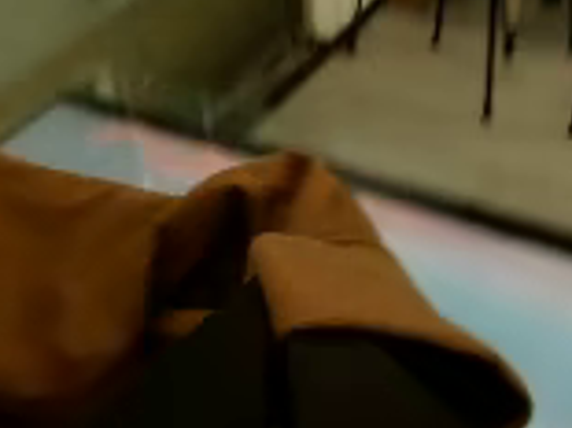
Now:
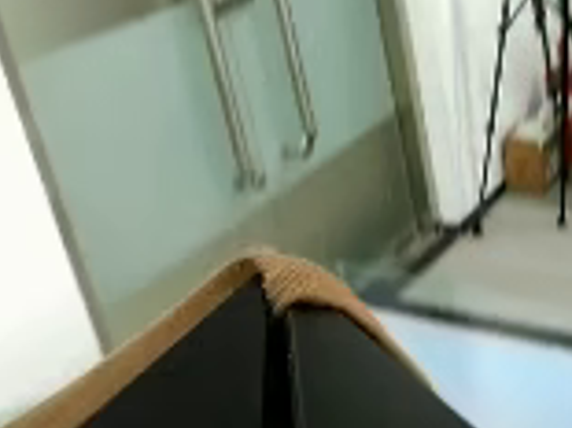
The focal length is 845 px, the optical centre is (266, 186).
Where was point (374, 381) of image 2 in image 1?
on the gripper
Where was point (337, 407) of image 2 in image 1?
on the gripper
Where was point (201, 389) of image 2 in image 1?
on the gripper
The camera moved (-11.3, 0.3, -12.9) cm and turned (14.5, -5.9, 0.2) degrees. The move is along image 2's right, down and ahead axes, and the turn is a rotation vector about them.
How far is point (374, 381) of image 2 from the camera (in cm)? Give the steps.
Same point in image 1: it moves with the camera, so can't triangulate
Depth ≈ 13.9 cm
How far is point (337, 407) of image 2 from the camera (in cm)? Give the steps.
Same point in image 1: it moves with the camera, so can't triangulate
Depth ≈ 13.2 cm
